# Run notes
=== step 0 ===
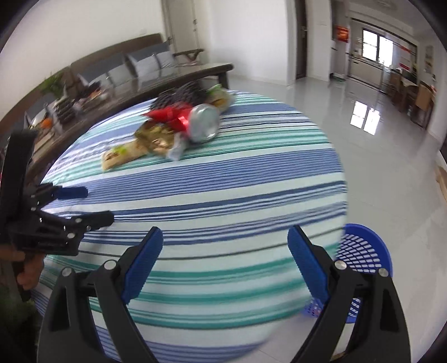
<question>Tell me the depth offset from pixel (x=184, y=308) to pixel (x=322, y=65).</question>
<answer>Roughly 2307 millimeters.</answer>
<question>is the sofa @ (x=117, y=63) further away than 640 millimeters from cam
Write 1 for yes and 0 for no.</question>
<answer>1</answer>
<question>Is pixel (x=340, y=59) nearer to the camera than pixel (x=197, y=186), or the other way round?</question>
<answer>It's pixel (x=197, y=186).</answer>
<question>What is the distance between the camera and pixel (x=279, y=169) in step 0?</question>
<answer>It's 205 millimeters away.</answer>
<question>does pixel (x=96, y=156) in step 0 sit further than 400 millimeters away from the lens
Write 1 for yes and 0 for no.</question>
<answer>0</answer>
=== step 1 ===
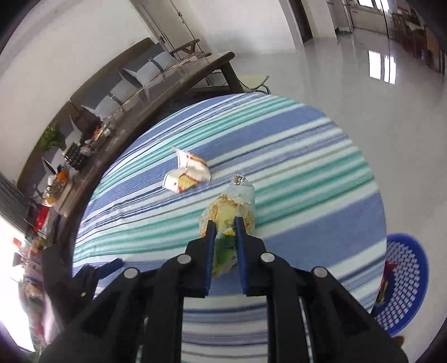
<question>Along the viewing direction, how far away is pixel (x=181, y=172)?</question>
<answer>271 millimeters or so.</answer>
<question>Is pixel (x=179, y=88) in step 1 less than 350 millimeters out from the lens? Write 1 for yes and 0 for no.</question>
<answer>0</answer>
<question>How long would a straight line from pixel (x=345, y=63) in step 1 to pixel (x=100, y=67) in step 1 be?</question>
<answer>approx 2862 millimeters</answer>
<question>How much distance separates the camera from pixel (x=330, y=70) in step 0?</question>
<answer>Roughly 2498 millimeters.</answer>
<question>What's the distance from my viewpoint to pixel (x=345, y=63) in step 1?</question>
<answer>Approximately 1139 millimeters.</answer>
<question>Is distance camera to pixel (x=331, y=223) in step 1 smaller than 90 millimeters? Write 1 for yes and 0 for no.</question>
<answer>0</answer>
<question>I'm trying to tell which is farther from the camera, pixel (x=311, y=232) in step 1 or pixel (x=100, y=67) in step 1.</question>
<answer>My answer is pixel (x=100, y=67) in step 1.</answer>
